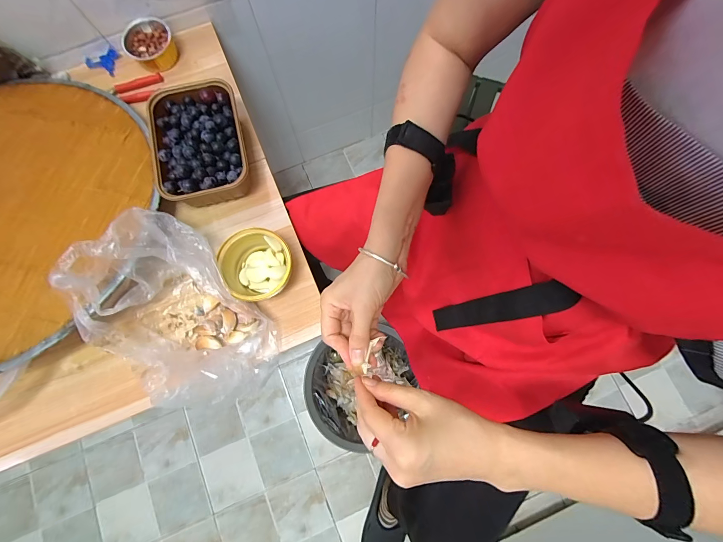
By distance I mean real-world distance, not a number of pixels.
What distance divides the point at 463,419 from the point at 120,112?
62.5 centimetres

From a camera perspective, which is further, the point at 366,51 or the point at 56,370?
the point at 366,51

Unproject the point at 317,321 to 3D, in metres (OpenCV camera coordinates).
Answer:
(-0.064, 0.072, 0.458)

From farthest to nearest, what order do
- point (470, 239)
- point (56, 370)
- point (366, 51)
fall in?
point (366, 51)
point (56, 370)
point (470, 239)

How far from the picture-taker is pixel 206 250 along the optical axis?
40.8 centimetres

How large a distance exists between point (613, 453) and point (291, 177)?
1037 mm

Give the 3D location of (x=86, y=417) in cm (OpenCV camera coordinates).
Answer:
(-37.5, 20.0, 43.5)

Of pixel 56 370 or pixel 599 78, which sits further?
pixel 56 370

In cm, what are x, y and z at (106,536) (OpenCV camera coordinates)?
(-69.8, 72.9, 87.3)

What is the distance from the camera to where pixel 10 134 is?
1.526 ft

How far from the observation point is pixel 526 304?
325 mm

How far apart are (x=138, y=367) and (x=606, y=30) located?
1.753 feet

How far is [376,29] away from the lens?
71.6cm

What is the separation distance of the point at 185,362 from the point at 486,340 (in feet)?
1.288

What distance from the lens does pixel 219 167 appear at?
0.450m

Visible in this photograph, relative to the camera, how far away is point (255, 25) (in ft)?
1.965

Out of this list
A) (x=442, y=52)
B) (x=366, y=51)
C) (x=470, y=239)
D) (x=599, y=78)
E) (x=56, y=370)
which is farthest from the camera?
(x=366, y=51)

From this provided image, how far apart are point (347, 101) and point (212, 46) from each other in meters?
0.422

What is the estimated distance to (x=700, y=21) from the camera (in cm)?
13.5

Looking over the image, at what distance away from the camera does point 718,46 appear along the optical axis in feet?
0.447

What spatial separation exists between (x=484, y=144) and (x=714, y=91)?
0.445 ft

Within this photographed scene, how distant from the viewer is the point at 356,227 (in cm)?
50.2

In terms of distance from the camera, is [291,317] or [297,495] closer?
[291,317]
